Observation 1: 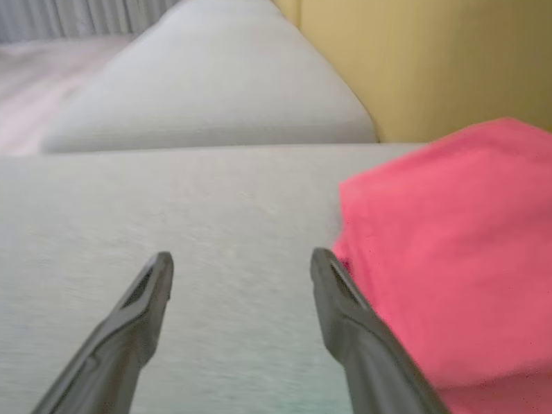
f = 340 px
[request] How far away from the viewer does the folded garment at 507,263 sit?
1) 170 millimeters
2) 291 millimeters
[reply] 1)
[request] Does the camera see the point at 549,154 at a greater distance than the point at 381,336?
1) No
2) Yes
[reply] 2)
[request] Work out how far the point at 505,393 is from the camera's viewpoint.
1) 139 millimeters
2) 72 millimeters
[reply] 1)
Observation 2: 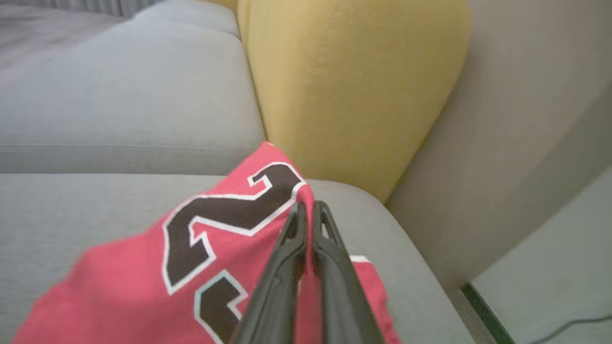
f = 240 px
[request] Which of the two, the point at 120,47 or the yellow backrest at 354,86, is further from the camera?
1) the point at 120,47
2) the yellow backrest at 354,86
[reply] 1)
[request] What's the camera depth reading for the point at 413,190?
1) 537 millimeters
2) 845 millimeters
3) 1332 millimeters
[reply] 1)
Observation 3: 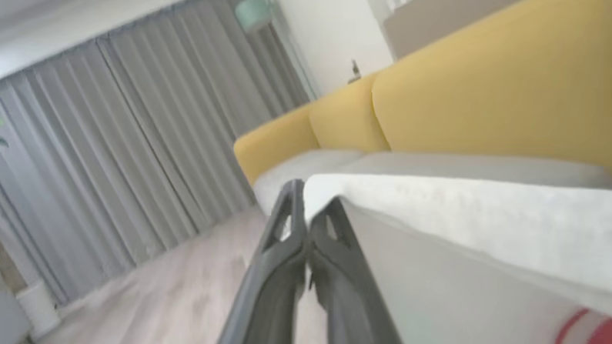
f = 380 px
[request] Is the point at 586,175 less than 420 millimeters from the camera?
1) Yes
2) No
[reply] 2)
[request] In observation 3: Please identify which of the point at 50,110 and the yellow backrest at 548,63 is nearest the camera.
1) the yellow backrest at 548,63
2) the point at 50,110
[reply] 1)
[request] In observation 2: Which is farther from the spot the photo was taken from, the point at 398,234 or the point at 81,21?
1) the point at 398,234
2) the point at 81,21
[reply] 2)
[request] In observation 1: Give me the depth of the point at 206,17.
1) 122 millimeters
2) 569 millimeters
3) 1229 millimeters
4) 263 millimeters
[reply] 3)
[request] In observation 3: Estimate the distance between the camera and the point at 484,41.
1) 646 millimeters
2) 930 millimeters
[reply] 2)
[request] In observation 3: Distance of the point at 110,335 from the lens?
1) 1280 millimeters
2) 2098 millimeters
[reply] 2)
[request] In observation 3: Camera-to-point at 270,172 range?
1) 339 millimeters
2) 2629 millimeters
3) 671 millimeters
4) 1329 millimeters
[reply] 2)
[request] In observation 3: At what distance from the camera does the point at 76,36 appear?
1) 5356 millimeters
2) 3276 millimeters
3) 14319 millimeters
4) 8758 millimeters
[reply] 2)
